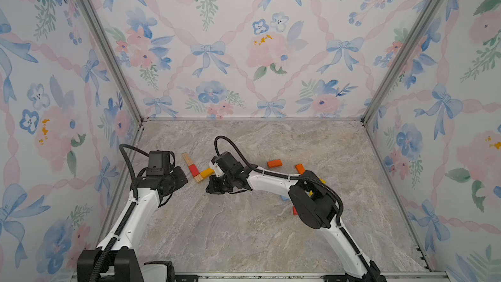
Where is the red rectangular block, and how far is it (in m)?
(193, 170), 1.035 m
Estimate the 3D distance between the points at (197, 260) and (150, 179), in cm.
37.8
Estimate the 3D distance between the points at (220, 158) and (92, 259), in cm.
47.5
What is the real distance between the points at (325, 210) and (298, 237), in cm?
31.3
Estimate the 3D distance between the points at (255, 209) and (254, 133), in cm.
40.2
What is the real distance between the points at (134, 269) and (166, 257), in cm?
43.9
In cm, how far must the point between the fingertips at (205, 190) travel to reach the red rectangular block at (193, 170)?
11.7
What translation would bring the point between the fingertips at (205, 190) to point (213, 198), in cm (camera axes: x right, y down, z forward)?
3.1, 3.1, -1.1
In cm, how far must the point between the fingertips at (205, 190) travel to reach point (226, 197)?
9.1
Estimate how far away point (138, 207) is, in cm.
52.6
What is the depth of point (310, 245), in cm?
84.6
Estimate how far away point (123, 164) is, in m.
1.119
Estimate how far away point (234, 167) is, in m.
0.816
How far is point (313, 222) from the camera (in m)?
0.590
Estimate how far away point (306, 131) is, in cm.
119.1
